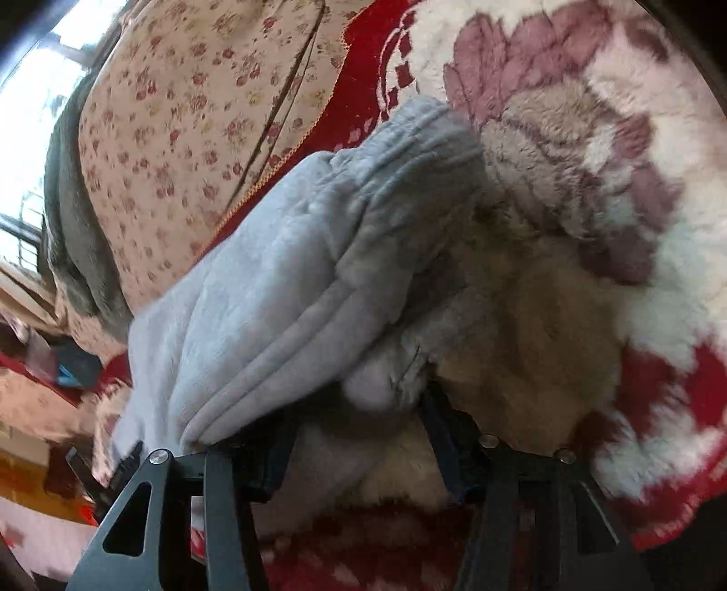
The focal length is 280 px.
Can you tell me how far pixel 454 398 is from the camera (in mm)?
110

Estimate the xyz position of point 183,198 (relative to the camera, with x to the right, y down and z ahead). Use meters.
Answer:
(-0.313, -0.203, 0.397)

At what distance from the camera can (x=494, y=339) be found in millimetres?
111

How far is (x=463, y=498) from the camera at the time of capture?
0.200ft

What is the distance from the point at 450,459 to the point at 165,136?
58.8 cm

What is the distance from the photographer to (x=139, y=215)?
0.418 m

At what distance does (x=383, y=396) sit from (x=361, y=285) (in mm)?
39

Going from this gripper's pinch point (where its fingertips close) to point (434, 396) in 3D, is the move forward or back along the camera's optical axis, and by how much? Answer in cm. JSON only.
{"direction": "back", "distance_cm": 3.0}

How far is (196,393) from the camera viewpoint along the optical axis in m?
0.072

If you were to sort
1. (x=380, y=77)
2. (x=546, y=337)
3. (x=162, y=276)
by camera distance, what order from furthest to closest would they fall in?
(x=162, y=276) > (x=380, y=77) > (x=546, y=337)

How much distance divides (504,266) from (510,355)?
0.143 feet

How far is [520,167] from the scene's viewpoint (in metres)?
0.106

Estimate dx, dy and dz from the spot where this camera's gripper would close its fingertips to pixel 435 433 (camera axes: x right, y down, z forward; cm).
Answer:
(2.5, 0.6, -4.1)

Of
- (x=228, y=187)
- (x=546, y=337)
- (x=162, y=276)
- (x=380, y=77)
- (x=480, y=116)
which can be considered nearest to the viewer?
(x=546, y=337)

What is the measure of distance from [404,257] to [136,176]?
1.947ft

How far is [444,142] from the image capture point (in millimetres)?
79

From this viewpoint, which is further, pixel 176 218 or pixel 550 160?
pixel 176 218

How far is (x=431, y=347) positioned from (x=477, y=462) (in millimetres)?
42

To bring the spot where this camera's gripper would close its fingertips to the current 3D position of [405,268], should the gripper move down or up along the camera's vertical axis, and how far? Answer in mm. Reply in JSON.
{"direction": "up", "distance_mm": 49}

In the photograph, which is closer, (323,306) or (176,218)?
(323,306)

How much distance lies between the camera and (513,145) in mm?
105

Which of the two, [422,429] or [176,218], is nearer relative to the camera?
[422,429]

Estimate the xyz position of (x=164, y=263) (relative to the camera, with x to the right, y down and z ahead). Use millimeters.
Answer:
(-403, -101, 470)

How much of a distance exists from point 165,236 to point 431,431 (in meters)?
0.566

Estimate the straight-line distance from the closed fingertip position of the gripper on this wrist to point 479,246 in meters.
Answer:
0.093

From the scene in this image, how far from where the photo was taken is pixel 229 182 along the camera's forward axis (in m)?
0.379

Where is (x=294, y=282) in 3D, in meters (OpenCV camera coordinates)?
(-0.017, -0.008, 0.073)
